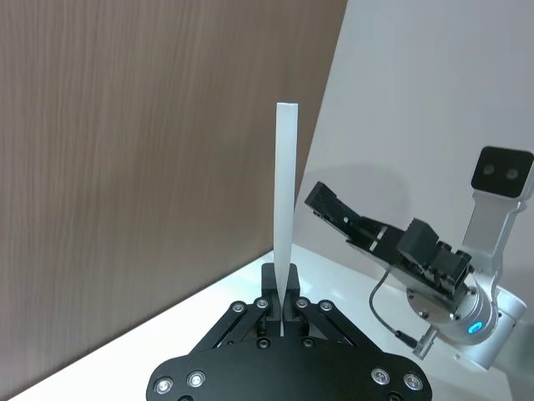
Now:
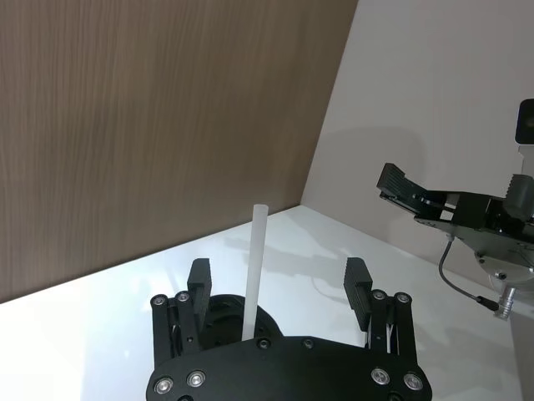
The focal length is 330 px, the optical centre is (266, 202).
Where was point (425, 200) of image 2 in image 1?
moved
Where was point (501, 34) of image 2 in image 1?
[477, 80]
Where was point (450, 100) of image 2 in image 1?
[431, 140]
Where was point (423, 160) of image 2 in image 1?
[408, 198]
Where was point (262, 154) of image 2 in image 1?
[249, 202]
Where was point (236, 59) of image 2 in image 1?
[221, 118]
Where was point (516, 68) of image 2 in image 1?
[493, 112]
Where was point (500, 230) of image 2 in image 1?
moved
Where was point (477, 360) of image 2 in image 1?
out of view
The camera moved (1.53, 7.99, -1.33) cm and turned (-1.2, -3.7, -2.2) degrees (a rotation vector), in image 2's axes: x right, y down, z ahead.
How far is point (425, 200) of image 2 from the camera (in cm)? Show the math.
In image 1: it moved, so can't triangulate
Estimated depth ≈ 25.7 cm
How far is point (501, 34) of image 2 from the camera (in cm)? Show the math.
In image 1: (477, 80)
Lens distortion: small
With the camera's turn undone = (477, 80) rotated by (1.2, 3.7, 2.2) degrees = (515, 75)
Disparity in y = 75 - 34 = 41 px
Pixels from centre = 75 - 202 = -127 px
Depth = (focal length · move down - pixels from centre · move ahead) / disparity = (330 · 7.99 - (-127) · (-1.33)) / 41 = (2636.7 - 168.91) / 41 = 2467.79 / 41 = 60.2 cm
